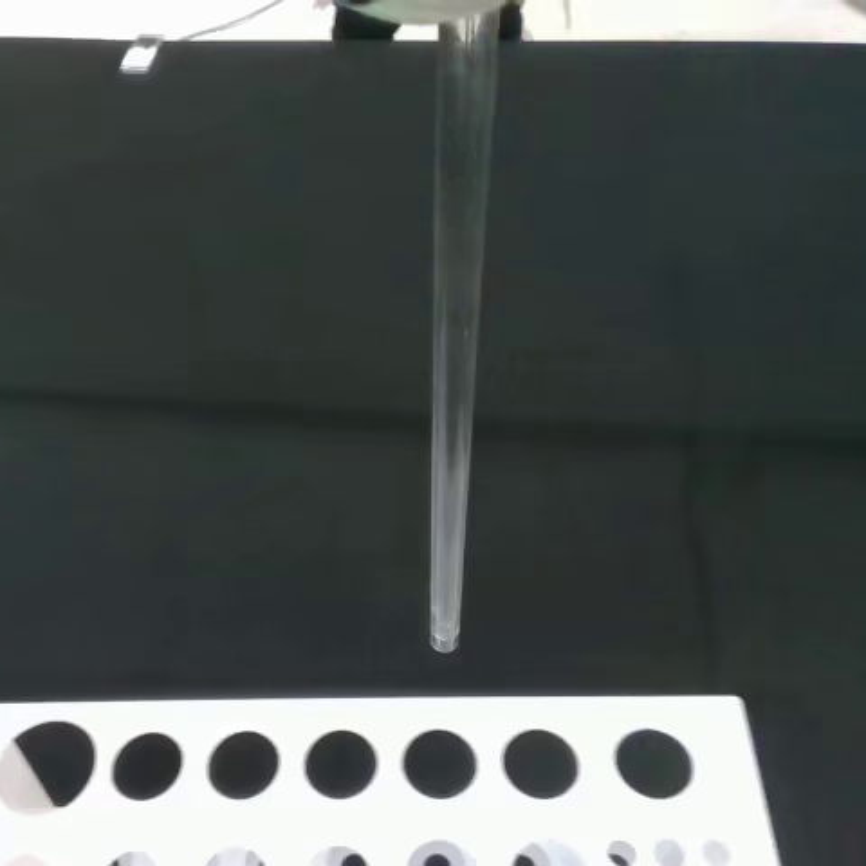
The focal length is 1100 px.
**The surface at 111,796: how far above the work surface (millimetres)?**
87

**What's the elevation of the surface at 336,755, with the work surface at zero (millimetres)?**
74

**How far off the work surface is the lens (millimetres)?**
395

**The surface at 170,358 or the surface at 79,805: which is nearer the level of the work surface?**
surface at 170,358

